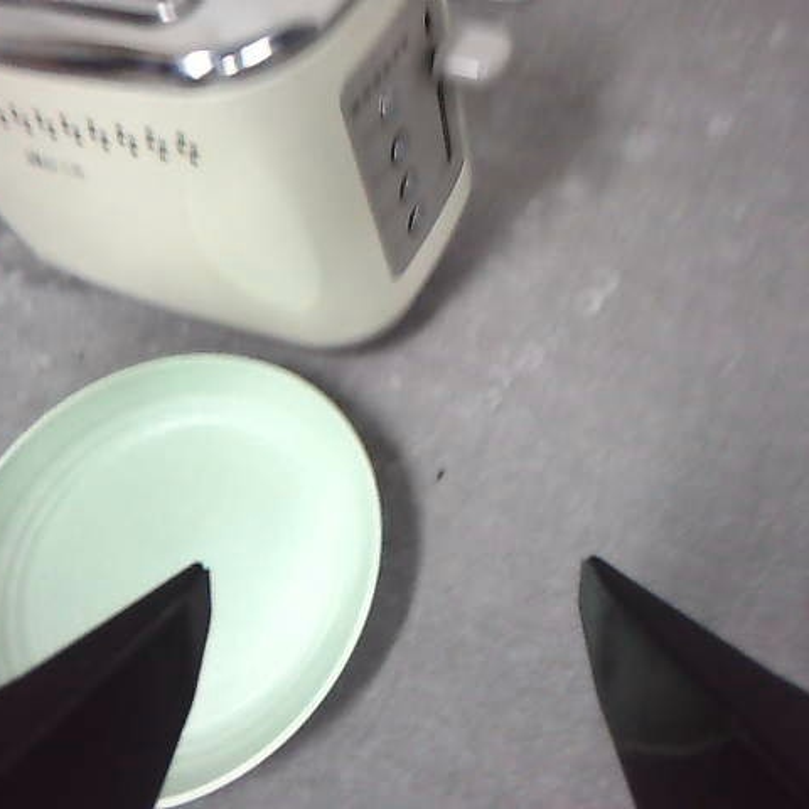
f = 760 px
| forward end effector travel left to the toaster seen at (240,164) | 176 millimeters |
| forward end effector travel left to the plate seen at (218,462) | 229 millimeters |
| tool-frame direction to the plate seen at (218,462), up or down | down |
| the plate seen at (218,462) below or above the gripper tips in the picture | above |
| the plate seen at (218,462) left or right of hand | left |
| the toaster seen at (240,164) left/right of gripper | left |
